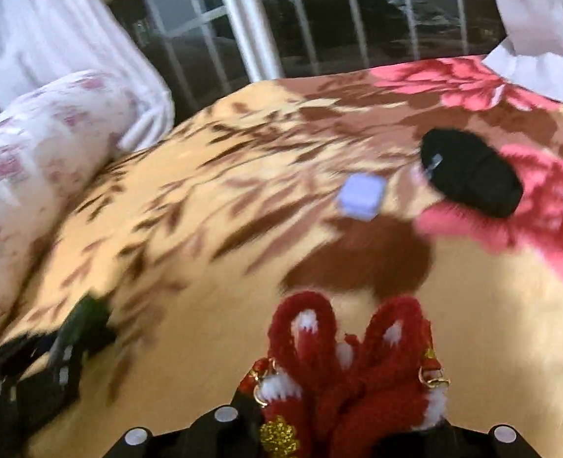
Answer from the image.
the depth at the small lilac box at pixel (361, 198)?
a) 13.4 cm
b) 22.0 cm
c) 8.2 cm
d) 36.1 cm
b)
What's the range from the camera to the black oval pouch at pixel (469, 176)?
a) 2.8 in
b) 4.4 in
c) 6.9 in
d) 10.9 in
c)
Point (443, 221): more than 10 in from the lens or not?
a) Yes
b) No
b)
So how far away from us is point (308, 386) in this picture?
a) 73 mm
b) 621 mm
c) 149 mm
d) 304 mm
a)
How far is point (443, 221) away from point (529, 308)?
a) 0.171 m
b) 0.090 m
b)
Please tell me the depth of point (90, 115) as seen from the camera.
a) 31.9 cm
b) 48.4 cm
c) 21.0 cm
b)
